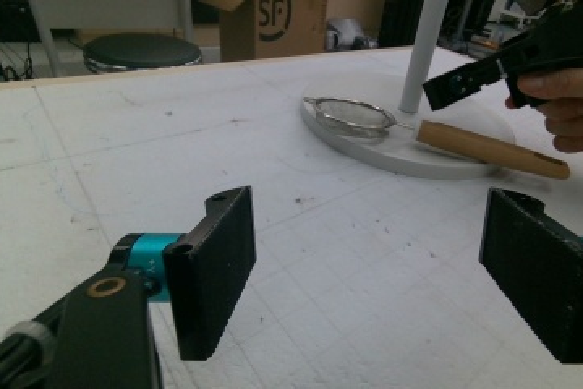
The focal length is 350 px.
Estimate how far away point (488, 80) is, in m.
0.258
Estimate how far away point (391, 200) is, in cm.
24.6
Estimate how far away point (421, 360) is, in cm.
15.4
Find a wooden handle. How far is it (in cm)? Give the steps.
Position in the image: (447, 138)
Edges: (420, 130), (569, 173)
Size in pixels = sqrt((569 - 420)^2 + (173 - 130)^2) = 155 px
Real size ≈ 12.3 cm
Distance from the camera = focal length * real size / size in pixels = 350 * 12.3 / 155 = 27.8 cm
